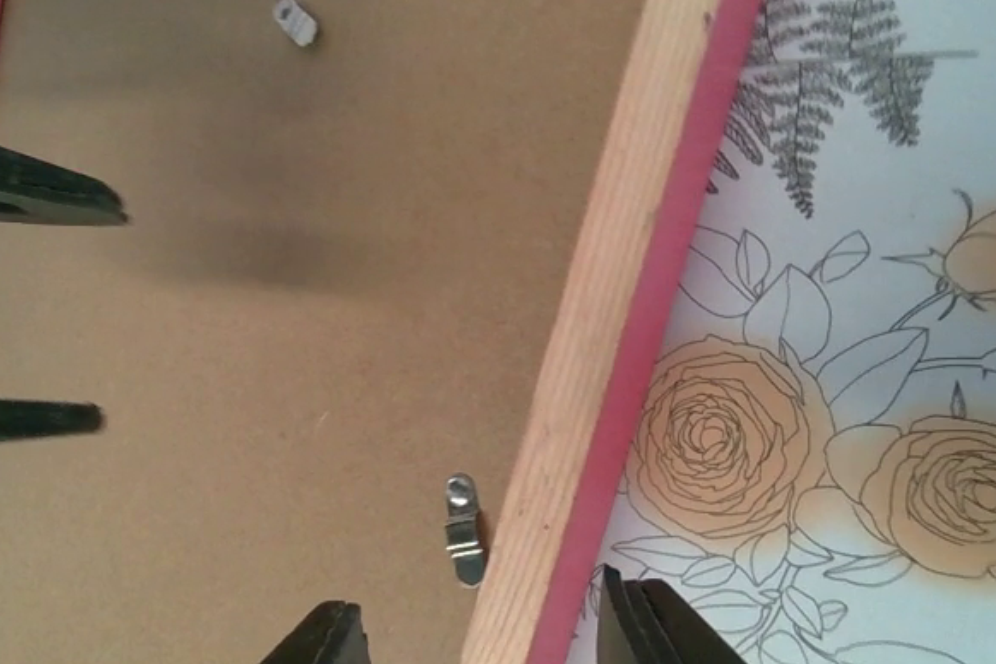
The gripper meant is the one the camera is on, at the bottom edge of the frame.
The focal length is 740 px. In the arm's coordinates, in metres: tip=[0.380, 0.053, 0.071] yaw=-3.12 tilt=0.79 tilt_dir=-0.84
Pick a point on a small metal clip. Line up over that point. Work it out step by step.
Small metal clip: at (461, 531)
Spot straight below the gripper: (657, 581)
Gap right in the picture ~ -0.040 m
Gap up in the picture ~ 0.010 m
Picture right, in the arm's axes = (cos(yaw), sin(yaw)) = (cos(-3.12), sin(-3.12)) = (-1.000, -0.022)
Picture up, in the arm's axes = (-sin(yaw), cos(yaw)) = (0.022, -1.000)
Move = gap right * picture right + gap up * picture up = -0.040 * (-1.000, -0.022) + 0.010 * (0.022, -1.000) = (0.040, -0.009) m
Goal = tip + move = (0.380, 0.053) + (0.040, -0.009) = (0.420, 0.044) m
Distance to move = sqrt(0.040**2 + (-0.009)**2) = 0.041 m
Already lined up (within 0.02 m)? 0.041 >= 0.02, so no
